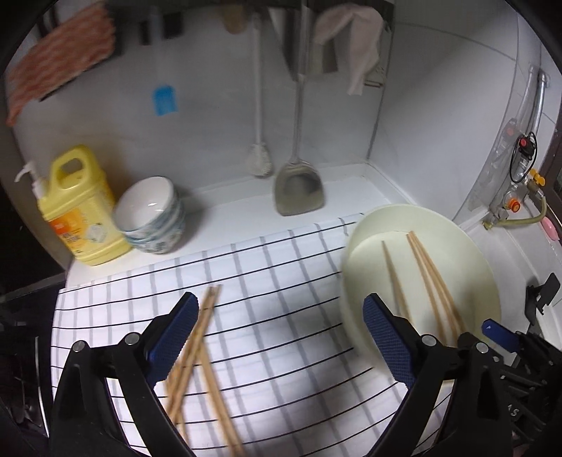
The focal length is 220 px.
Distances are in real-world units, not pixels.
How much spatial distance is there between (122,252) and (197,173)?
0.212m

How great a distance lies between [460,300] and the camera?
26.0cm

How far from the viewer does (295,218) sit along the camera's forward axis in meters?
0.407

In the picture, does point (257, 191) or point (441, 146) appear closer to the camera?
point (441, 146)

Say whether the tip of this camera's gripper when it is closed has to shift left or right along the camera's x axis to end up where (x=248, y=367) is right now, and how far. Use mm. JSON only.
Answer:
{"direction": "left", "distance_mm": 40}

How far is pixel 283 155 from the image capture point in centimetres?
40.5

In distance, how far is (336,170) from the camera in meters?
0.475

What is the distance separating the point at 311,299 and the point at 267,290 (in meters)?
0.065

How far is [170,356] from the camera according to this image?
0.071 metres

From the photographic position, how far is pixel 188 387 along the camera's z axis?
20.5 centimetres

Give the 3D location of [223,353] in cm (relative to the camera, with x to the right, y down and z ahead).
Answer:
(-7.4, 15.3, 24.2)

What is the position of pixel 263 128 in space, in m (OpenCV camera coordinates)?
(-0.030, -0.189, 0.349)

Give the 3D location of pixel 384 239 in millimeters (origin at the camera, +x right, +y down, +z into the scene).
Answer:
(178, 7, 342)

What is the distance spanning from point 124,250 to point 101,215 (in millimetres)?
96

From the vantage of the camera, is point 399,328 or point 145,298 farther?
point 145,298

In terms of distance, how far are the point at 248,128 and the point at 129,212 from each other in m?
0.247

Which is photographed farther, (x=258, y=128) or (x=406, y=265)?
(x=258, y=128)

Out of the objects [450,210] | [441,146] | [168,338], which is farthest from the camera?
[450,210]

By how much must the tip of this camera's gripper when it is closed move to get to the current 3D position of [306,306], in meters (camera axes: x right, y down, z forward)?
(0.037, 0.065, 0.160)

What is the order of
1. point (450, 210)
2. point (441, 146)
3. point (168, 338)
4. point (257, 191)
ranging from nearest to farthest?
1. point (168, 338)
2. point (441, 146)
3. point (450, 210)
4. point (257, 191)

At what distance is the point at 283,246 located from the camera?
13.50 inches

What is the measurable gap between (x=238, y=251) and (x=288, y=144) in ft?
0.737

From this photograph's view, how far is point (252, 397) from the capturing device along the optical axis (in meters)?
0.206

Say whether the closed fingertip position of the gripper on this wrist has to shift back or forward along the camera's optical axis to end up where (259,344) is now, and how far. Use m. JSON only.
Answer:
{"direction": "forward", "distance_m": 0.122}

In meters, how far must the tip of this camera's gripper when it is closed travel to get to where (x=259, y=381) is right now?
0.173

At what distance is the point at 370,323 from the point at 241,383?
0.671 ft

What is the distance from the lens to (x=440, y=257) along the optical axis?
0.318 metres
